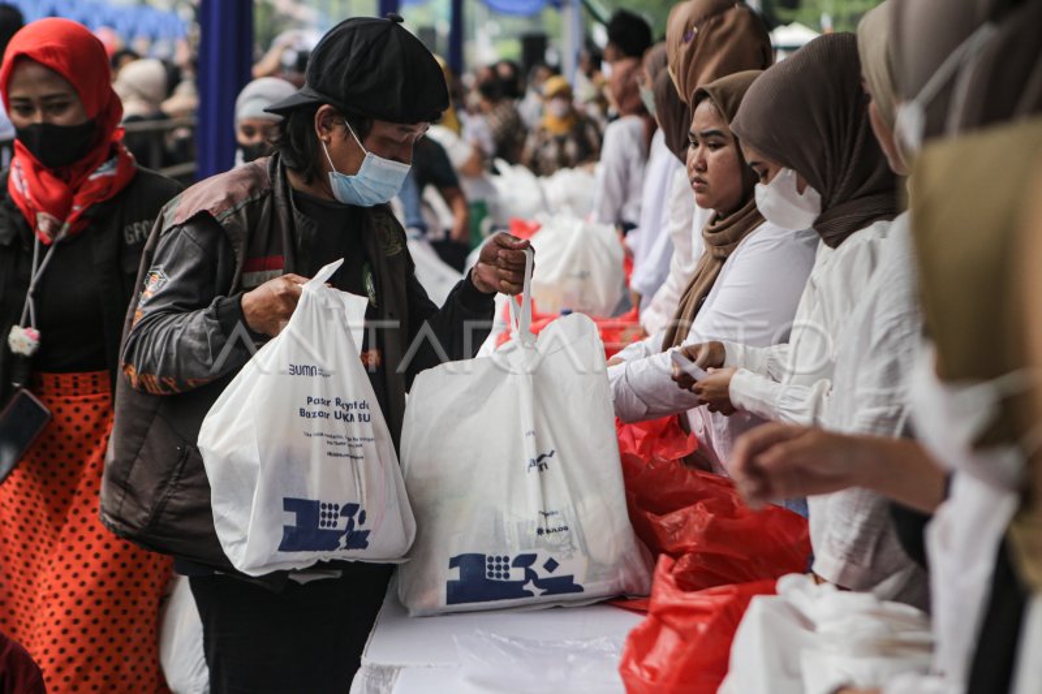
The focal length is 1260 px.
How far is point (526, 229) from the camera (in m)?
5.71
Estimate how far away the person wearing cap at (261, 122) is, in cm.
503.1
